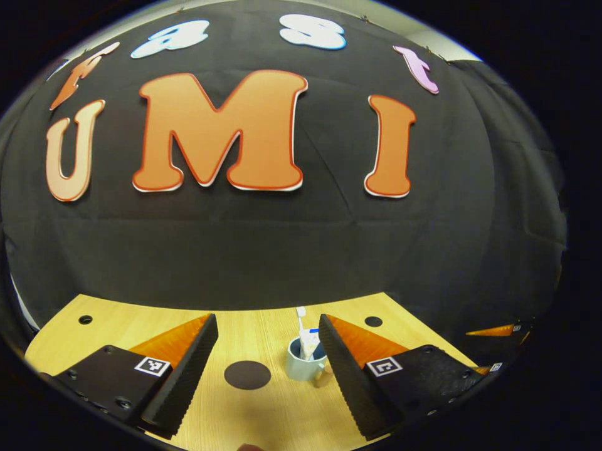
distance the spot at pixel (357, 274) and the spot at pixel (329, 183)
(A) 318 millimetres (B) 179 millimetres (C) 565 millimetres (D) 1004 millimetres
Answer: (A) 318 millimetres
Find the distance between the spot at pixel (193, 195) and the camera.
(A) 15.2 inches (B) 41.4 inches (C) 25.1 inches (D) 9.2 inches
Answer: (A) 15.2 inches
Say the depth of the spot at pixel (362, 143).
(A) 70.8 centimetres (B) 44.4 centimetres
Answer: (B) 44.4 centimetres
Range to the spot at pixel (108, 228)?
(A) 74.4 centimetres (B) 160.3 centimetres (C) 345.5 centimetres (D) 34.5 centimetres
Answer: (D) 34.5 centimetres
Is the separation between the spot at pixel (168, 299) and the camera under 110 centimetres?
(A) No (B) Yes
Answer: (B) Yes
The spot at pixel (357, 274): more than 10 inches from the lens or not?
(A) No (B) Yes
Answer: (B) Yes
